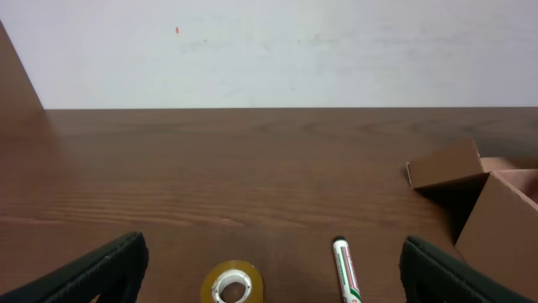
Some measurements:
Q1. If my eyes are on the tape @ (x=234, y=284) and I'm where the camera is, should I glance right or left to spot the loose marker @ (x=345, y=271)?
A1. Right

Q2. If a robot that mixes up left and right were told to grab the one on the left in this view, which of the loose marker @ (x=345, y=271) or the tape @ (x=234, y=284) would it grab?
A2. The loose marker

